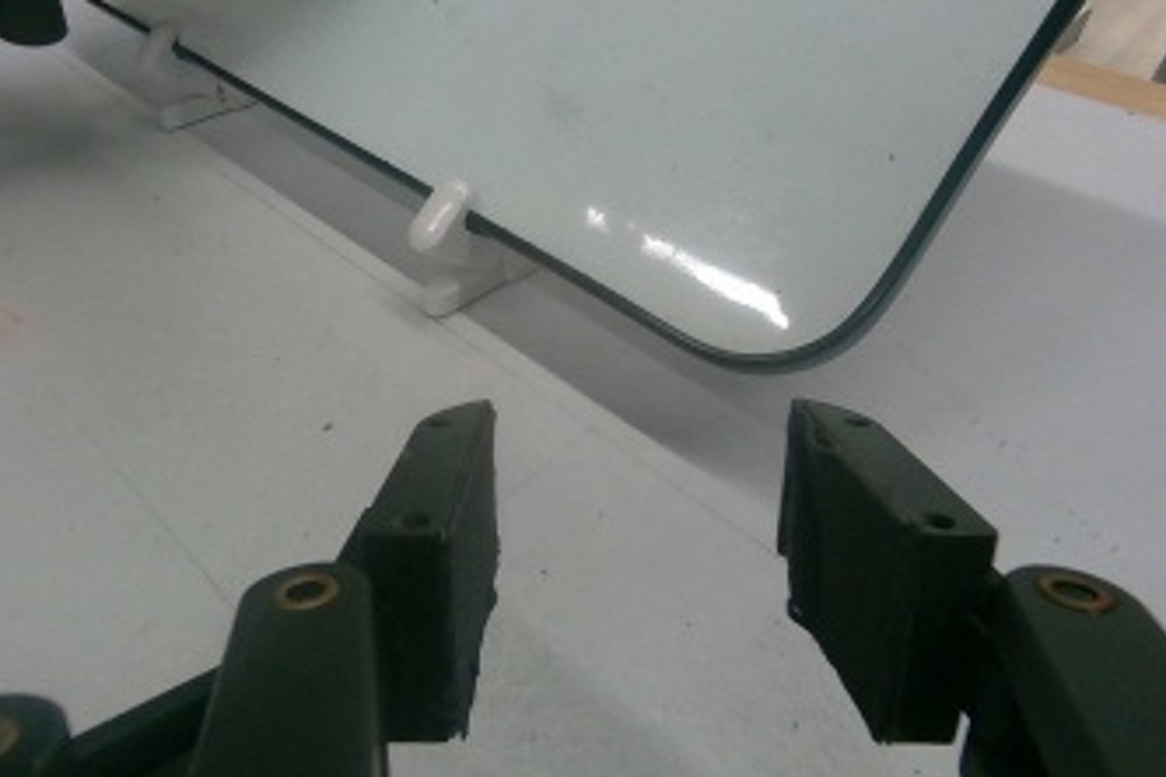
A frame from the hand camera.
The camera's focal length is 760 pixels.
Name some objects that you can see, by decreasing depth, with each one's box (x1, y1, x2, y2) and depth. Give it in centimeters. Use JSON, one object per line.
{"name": "white plastic holder", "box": [137, 21, 256, 133], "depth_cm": 30.9}
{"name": "white plastic holder", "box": [410, 178, 536, 318], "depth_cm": 22.3}

